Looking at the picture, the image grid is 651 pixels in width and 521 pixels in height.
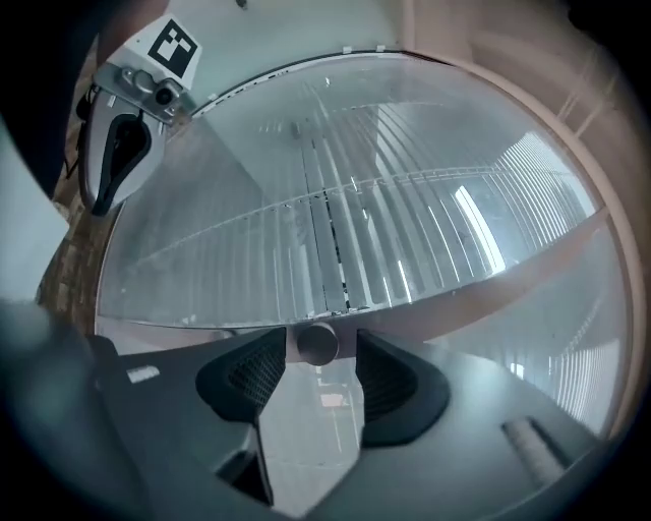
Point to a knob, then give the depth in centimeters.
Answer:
[316,342], 10.3 centimeters

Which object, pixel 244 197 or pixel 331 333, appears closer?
pixel 331 333

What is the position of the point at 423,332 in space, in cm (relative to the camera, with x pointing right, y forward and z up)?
(8.0, 10.2, -6.1)

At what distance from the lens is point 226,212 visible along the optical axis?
0.226 m

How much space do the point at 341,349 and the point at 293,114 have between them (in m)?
0.504

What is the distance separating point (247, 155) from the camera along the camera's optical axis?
0.279 metres

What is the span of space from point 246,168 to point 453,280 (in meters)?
0.367

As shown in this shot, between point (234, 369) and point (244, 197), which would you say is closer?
point (234, 369)

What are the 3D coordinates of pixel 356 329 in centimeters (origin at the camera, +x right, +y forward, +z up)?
(2.7, 11.6, -6.0)

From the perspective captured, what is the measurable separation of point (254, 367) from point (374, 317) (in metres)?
0.094

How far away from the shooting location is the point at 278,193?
0.218 meters

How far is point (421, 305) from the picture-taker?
11.3cm

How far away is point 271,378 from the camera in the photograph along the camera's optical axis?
0.081 metres

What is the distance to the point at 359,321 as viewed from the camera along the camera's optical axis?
0.391 ft

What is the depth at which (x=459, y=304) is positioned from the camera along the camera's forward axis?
4.06 inches

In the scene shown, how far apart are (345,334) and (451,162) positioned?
0.952 feet

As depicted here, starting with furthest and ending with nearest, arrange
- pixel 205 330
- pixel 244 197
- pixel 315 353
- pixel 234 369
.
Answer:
pixel 244 197, pixel 205 330, pixel 315 353, pixel 234 369

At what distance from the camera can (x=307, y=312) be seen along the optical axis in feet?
0.480
